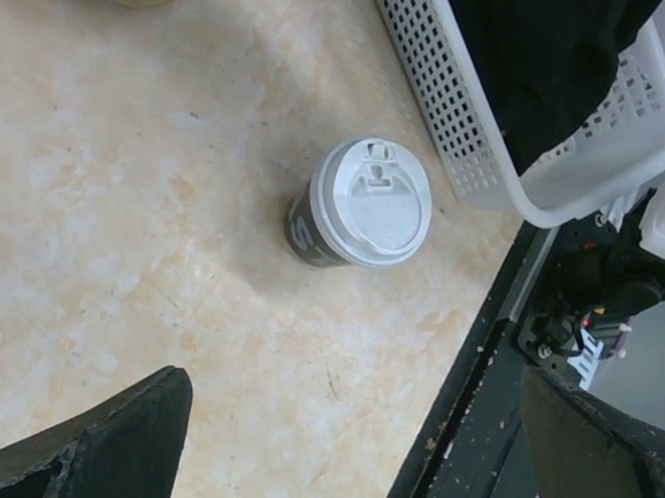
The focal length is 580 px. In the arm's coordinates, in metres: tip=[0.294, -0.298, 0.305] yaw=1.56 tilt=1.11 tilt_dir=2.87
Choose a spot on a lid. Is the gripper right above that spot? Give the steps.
Lid: pixel (374, 187)
Spot straight below the gripper: (160, 400)
Offset right in the image ≈ 0.112 m
Offset up in the image ≈ 0.139 m
Image right, in the arm's axes = (cos(yaw), sin(yaw)) = (cos(1.56), sin(1.56)) = (0.011, 1.000)
Image up, in the arm's axes = (-sin(yaw), cos(yaw)) = (-1.000, 0.011)
Move = offset right * image right + offset up * image up = 0.112 * (0.011, 1.000) + 0.139 * (-1.000, 0.011) = (-0.138, 0.114) m
Target = tip + move = (0.294, -0.298) + (-0.138, 0.114) = (0.156, -0.184) m
Length of the move = sqrt((-0.138)^2 + 0.114^2) = 0.179 m
Lined up (within 0.02 m)? 0.179 >= 0.02, so no
